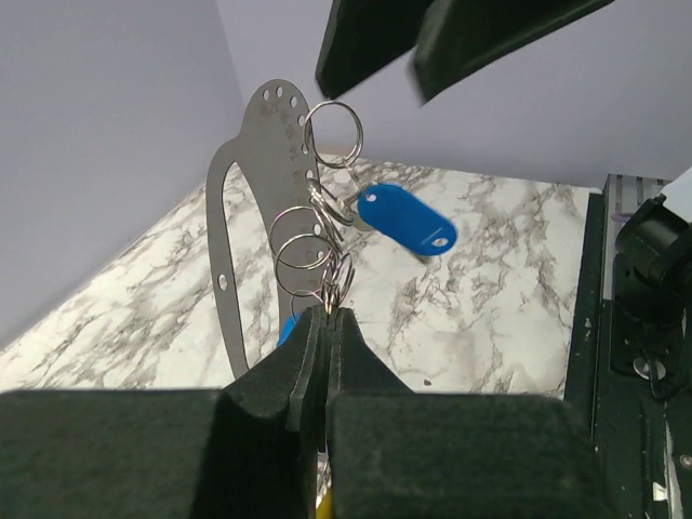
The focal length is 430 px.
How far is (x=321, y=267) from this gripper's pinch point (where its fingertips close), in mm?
24

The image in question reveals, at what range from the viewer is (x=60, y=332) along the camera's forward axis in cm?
60.9

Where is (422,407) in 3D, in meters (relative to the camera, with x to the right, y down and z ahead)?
(0.006, 0.011, 0.033)

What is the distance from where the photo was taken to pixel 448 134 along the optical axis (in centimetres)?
79.4

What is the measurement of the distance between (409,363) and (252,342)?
8.06 inches

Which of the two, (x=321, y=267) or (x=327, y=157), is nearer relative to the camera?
(x=321, y=267)

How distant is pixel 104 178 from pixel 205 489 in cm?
77.7

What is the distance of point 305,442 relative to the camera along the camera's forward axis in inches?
3.02

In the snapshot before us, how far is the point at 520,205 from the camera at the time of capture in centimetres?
69.9

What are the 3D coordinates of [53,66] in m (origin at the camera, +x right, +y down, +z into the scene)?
(-0.414, -0.277, 0.586)

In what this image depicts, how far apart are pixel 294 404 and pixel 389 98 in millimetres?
807

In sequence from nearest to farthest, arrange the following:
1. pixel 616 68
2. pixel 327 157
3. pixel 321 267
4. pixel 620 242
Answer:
pixel 321 267 < pixel 620 242 < pixel 616 68 < pixel 327 157

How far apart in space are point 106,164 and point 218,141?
26.8cm

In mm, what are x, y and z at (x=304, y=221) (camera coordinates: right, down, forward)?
(-18, -17, 168)

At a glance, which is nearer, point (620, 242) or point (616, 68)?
point (620, 242)

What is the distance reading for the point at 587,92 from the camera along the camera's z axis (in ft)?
2.143

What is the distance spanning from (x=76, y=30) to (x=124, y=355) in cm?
46.7

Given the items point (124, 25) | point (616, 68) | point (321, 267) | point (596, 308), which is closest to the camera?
point (321, 267)

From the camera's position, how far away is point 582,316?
523 mm

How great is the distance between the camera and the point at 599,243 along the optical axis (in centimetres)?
61.1

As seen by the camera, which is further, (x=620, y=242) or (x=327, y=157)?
(x=327, y=157)

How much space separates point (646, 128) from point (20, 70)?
0.901m

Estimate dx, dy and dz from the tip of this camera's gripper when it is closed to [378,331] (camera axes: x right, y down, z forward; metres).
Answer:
(0.044, 0.066, 0.394)

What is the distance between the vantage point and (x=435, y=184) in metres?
0.775

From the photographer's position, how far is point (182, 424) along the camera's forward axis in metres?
0.032

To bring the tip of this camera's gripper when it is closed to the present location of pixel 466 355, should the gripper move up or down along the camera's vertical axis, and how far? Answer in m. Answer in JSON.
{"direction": "down", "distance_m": 0.088}

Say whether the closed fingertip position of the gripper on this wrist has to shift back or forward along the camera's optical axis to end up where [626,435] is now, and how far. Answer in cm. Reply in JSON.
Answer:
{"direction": "forward", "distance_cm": 26.4}
